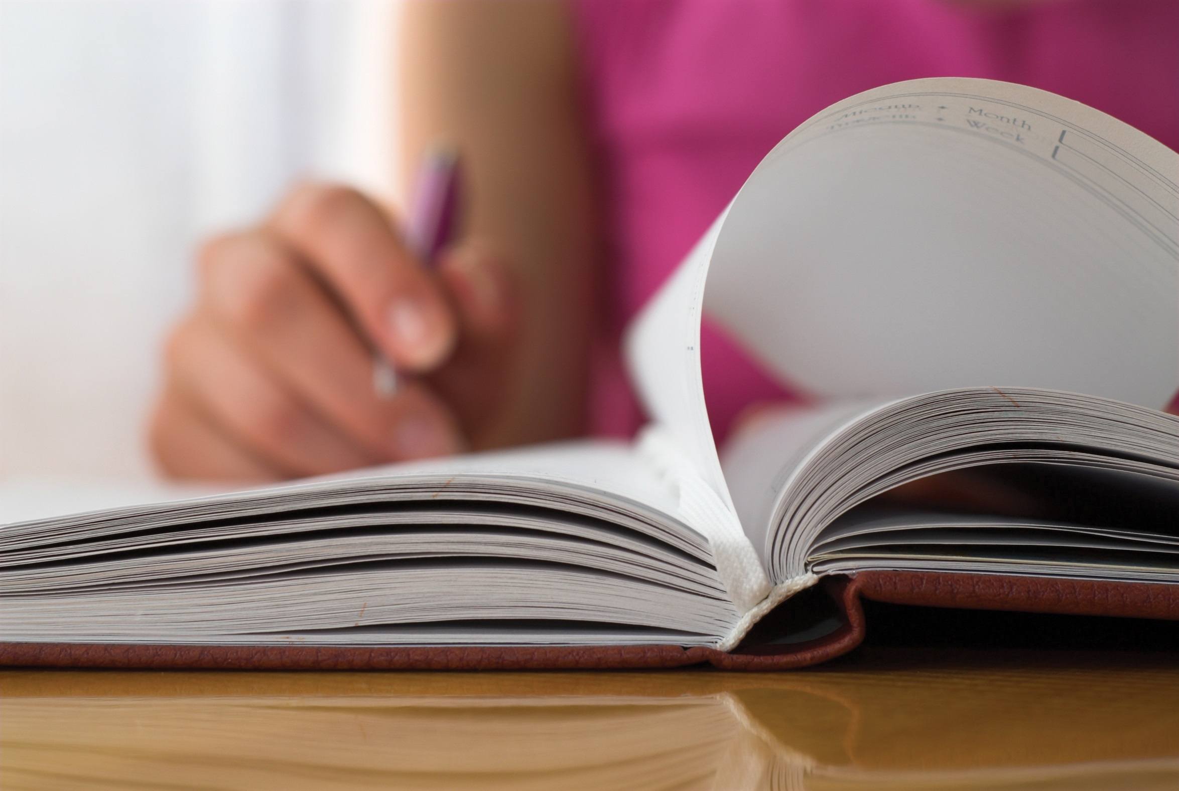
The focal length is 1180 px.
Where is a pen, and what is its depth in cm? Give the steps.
Location: (424, 234)
Opposite edges: (380, 397), (448, 149)
Apparent span = √((448 - 380)² + (397 - 149)²) = 257 px
Actual span ≈ 7.0 cm
Depth = focal length · actual span / apparent span = 1180 · 7.0 / 257 = 32.1 cm
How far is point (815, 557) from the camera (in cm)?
16.7
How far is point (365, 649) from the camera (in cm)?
17.0
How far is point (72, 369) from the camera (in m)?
0.414
